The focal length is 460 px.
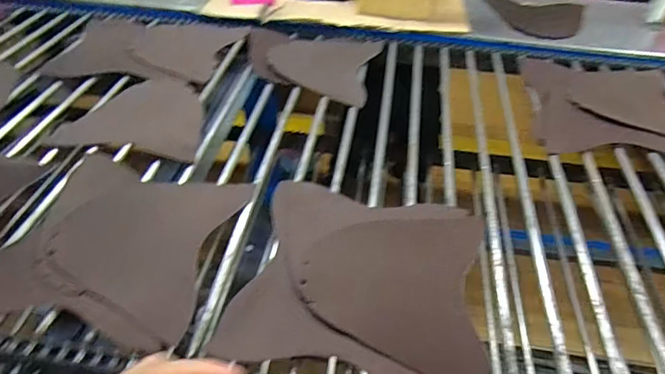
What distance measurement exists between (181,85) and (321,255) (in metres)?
0.484

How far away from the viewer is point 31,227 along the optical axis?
62.9cm

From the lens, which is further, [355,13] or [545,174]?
[355,13]

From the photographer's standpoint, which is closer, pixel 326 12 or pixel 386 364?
pixel 386 364

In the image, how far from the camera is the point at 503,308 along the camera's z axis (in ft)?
1.810

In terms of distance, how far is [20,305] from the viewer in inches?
21.02

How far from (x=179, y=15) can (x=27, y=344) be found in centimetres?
82.2

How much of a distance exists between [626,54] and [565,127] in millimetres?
400

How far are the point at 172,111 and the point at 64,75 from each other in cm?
25.7

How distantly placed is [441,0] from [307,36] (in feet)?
1.115

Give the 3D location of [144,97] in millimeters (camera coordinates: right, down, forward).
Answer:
(-345, -165, 853)

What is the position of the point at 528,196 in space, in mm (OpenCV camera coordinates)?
(296, 14, 701)

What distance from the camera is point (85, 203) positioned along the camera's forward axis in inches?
25.46

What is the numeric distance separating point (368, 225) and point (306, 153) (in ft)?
0.665

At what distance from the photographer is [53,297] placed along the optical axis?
1.741 feet

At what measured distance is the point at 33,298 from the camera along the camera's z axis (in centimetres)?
54.0

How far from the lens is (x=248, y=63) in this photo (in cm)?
95.8

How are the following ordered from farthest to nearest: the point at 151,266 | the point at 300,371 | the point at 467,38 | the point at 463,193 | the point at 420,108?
the point at 467,38 → the point at 420,108 → the point at 463,193 → the point at 151,266 → the point at 300,371

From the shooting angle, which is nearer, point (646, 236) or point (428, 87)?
point (646, 236)

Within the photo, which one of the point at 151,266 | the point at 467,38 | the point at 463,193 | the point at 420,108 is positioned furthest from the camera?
the point at 467,38

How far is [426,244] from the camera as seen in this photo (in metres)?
0.596

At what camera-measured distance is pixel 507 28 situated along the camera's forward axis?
1101 mm

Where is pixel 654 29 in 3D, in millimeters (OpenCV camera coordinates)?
(796, -388, 1147)
